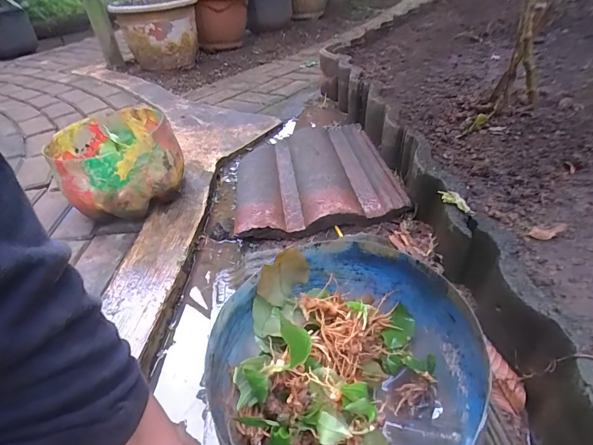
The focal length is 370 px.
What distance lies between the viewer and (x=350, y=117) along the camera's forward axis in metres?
1.147

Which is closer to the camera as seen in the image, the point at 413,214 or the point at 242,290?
the point at 242,290

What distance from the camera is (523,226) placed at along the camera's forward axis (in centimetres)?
59.3

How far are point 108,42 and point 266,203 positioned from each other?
2090mm

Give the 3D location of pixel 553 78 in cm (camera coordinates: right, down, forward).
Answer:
(74.1, -41.5, 107.3)

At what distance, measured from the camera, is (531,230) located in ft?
1.915

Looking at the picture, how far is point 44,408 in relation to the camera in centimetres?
14.8

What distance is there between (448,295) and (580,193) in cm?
47.6

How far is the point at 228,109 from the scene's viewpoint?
1349 mm

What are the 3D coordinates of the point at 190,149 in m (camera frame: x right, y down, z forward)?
(-0.293, -0.200, 1.023)

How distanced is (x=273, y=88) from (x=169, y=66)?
0.827 meters

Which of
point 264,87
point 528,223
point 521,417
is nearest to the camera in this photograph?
point 521,417

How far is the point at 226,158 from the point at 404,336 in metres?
0.735

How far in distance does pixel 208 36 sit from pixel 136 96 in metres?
1.184

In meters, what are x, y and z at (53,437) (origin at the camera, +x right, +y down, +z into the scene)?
(-0.098, 0.087, 0.150)

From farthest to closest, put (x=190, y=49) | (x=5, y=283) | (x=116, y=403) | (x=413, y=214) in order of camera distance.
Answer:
1. (x=190, y=49)
2. (x=413, y=214)
3. (x=116, y=403)
4. (x=5, y=283)

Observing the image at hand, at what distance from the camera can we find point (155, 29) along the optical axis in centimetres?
185.3

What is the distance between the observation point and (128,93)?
5.237ft

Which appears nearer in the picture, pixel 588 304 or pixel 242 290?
pixel 242 290

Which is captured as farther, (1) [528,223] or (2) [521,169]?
(2) [521,169]

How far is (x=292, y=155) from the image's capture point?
95.7 centimetres

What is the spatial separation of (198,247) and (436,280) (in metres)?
0.500

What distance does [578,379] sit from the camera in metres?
0.340
